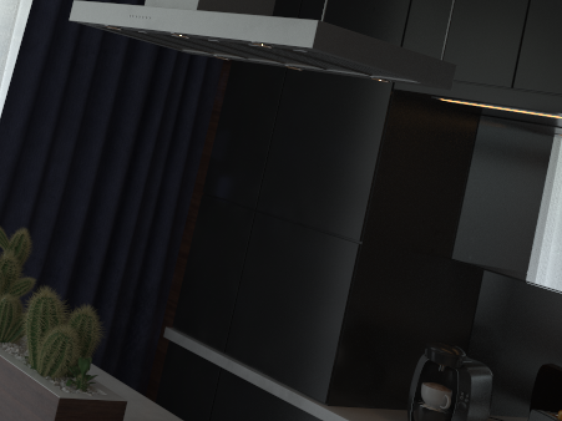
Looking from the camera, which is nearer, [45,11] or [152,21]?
[152,21]

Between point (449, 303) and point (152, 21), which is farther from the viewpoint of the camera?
point (449, 303)

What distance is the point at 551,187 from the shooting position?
3.96m

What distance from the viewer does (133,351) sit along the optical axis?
4641mm

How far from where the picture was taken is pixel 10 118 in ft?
13.3

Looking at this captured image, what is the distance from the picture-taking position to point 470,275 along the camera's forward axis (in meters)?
4.34

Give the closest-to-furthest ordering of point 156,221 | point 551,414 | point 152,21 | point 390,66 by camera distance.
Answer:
point 390,66, point 152,21, point 551,414, point 156,221

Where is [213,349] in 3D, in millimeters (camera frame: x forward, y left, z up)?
(4429, 266, -531)

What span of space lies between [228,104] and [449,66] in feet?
6.84

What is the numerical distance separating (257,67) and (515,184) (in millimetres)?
1106

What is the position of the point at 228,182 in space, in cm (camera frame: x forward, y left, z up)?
(450, 21, 11)

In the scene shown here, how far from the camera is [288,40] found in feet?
7.71

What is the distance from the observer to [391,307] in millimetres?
4085

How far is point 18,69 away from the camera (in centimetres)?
402

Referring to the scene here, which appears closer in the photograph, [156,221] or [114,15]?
[114,15]

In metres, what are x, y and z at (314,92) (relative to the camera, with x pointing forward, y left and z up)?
(4.19, -0.13, 0.44)

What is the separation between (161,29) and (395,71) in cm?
62

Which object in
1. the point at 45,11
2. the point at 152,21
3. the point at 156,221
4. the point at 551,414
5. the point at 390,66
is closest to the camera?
the point at 390,66

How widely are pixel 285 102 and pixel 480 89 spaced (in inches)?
36.4

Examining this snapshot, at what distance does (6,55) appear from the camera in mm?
3991

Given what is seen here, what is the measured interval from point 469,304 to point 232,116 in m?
1.16

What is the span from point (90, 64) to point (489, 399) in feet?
6.10

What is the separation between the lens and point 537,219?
3986 millimetres
